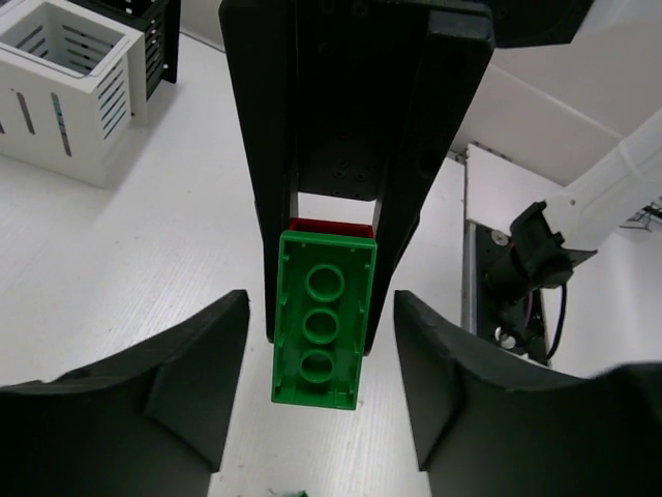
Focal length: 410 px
1. Pulling the white container at column 44, row 71 to centre it in the picture: is the trailing edge its right or left side?
left
2. In the picture, is moving to the white container at column 44, row 71 from the centre a move towards or away from the left edge?
towards
